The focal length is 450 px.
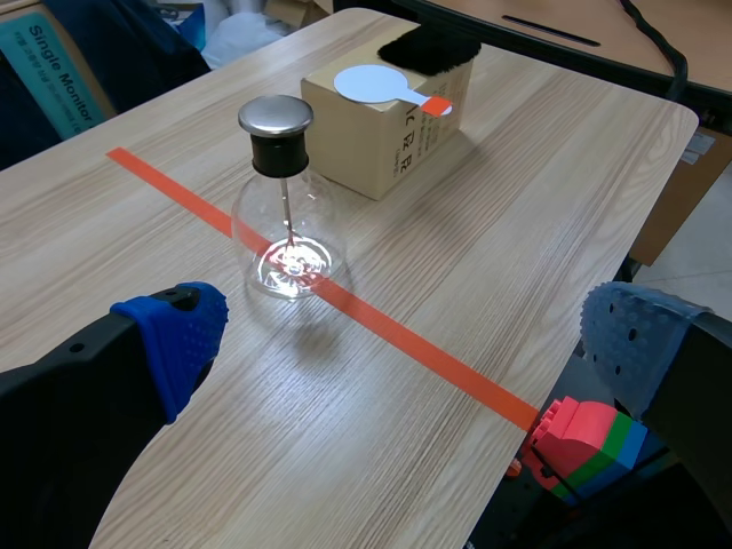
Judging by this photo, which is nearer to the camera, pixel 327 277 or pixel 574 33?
pixel 327 277

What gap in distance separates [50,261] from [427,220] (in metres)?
0.357

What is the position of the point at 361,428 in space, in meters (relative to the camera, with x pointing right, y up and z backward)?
(-0.006, -0.103, -0.320)

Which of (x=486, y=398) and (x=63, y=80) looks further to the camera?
(x=63, y=80)

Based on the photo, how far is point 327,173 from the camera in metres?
0.485

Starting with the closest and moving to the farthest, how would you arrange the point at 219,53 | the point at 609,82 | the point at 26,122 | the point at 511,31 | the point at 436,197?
the point at 436,197, the point at 26,122, the point at 609,82, the point at 511,31, the point at 219,53

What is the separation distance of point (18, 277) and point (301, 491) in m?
0.323

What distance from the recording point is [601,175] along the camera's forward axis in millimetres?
505

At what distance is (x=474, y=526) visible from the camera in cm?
28.2

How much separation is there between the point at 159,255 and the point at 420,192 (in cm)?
26.7

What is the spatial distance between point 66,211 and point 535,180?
1.628 feet

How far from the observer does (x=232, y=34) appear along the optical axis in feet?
6.745

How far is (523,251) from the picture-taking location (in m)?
0.429

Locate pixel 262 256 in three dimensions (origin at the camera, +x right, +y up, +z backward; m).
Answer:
(-0.085, 0.022, -0.357)

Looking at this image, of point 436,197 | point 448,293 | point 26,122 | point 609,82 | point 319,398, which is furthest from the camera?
point 609,82

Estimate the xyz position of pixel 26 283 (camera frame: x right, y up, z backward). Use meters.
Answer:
(-0.304, 0.001, -0.394)

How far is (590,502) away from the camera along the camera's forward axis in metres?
0.305

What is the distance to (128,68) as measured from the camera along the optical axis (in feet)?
1.964

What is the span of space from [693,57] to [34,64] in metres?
0.935

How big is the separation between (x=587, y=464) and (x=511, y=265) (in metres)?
0.186

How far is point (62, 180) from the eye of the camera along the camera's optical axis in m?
0.484

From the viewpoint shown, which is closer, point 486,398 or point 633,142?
point 486,398

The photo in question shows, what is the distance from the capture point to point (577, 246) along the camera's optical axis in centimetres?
43.5
